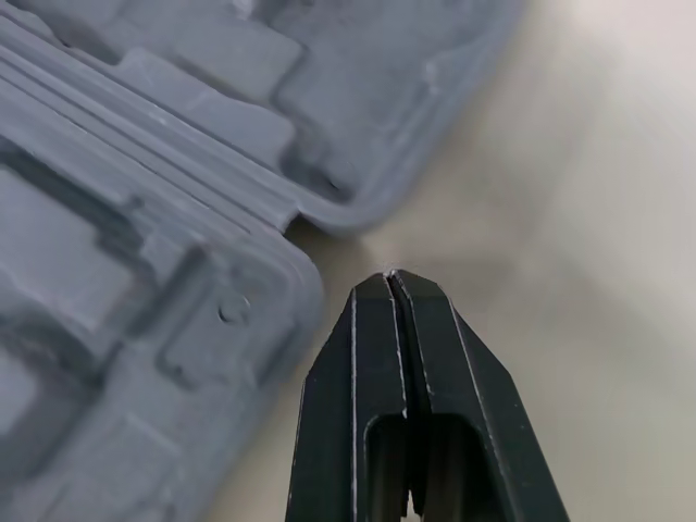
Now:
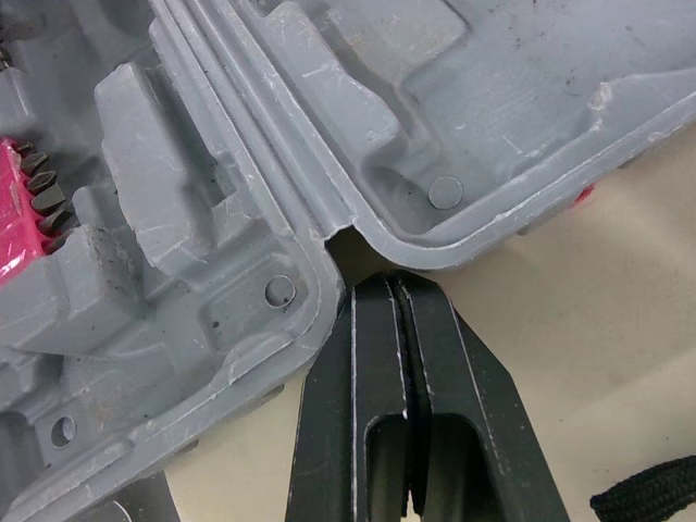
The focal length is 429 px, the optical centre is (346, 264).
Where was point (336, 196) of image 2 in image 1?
moved
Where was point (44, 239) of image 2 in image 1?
out of view
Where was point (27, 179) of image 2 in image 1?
out of view
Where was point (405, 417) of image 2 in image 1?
on the gripper
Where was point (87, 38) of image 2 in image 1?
out of view
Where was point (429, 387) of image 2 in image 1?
on the gripper
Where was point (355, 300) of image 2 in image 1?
on the gripper
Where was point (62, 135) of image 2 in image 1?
out of view
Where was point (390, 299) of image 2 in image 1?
on the gripper
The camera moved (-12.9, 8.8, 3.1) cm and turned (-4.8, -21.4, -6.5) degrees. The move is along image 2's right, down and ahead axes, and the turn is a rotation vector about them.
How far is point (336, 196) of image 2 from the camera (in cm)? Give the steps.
Match in image 1: it moved, so can't triangulate
Depth ≈ 8.9 cm
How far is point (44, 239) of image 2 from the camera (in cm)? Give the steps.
Match in image 1: out of view, so can't triangulate
Depth ≈ 11.9 cm
